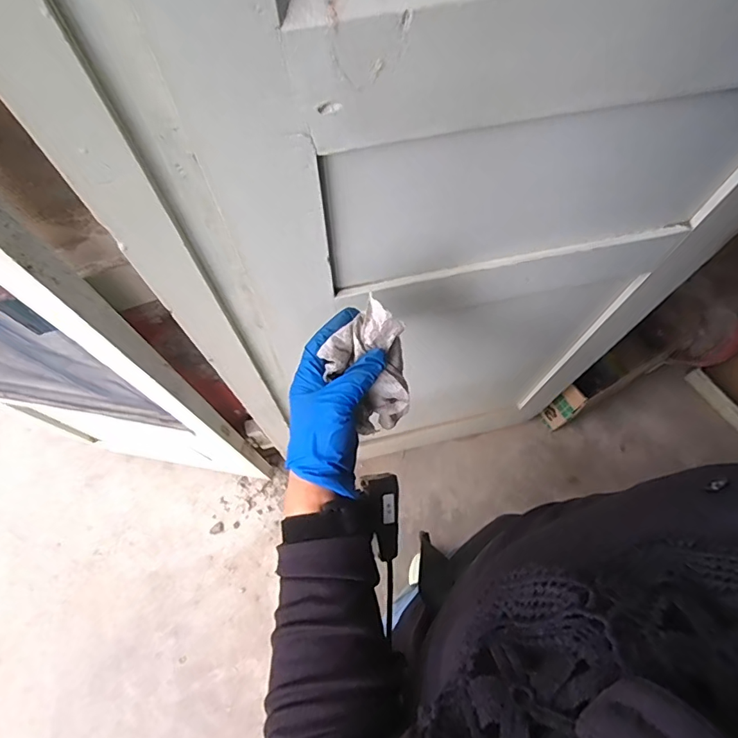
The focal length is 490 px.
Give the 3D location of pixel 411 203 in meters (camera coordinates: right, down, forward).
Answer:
(0.039, -0.151, 0.446)

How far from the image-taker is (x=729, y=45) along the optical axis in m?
0.341

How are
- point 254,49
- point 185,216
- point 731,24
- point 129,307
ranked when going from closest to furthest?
point 254,49, point 731,24, point 185,216, point 129,307

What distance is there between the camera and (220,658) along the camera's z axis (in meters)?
1.310

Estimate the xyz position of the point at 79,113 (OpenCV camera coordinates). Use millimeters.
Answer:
(-181, -160, 306)

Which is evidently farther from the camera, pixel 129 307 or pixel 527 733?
pixel 129 307

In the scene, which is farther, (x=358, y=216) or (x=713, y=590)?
(x=358, y=216)

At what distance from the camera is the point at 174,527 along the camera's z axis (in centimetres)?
144.7

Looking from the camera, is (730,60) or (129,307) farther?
(129,307)

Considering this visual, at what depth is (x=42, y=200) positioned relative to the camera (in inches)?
17.06

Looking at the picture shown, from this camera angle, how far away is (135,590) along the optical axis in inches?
54.96

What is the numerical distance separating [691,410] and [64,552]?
1924 mm

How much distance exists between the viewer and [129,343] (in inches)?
21.78

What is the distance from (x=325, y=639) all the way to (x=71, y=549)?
1438mm

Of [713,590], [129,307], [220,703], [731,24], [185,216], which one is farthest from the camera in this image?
[220,703]

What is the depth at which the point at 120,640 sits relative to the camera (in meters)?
1.364

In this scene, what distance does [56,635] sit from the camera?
136.5cm

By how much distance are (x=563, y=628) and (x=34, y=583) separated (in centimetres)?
169.7

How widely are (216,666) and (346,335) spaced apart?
1269mm

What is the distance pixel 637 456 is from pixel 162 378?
1.325m

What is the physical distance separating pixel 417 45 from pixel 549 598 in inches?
11.82

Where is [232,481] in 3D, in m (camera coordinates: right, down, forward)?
(-0.409, 0.337, 1.468)

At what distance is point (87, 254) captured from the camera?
501 millimetres
